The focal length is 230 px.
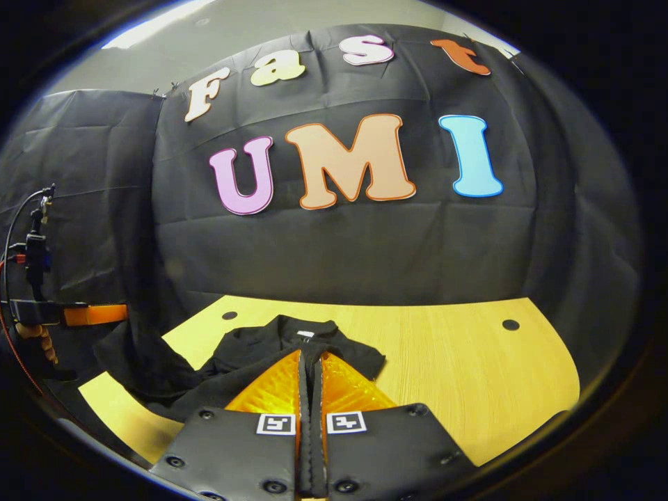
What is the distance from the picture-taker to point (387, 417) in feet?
0.189

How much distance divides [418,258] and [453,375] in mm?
417

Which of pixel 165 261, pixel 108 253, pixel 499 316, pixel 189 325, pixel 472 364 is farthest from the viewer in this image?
pixel 165 261

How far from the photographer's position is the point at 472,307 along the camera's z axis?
0.548 meters

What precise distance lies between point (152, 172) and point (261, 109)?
682 mm

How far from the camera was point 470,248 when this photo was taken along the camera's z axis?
0.608 metres

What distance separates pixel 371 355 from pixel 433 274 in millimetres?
381

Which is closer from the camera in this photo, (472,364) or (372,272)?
(472,364)

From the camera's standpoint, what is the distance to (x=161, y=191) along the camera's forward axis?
0.842 m

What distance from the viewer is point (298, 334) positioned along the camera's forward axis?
515 millimetres

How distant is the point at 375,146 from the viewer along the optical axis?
0.597 m

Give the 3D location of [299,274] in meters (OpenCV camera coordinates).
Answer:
(-0.118, 0.092, 0.785)

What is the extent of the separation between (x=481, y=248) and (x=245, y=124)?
2.965 ft

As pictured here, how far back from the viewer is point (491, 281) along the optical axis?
608mm

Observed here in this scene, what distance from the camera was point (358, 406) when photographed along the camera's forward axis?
73mm

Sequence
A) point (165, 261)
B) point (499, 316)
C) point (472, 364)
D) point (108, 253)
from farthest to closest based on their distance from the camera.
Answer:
point (165, 261) → point (108, 253) → point (499, 316) → point (472, 364)

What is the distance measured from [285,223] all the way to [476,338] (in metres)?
0.667

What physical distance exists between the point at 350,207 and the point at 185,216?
0.705 metres

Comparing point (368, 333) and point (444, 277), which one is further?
point (444, 277)

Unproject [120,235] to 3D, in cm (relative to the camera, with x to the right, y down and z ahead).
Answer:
(-95.7, -11.4, 70.6)

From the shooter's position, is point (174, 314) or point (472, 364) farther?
point (174, 314)

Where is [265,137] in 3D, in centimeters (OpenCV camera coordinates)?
(-21.4, -44.2, 66.9)

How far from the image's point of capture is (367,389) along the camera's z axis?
0.288 ft
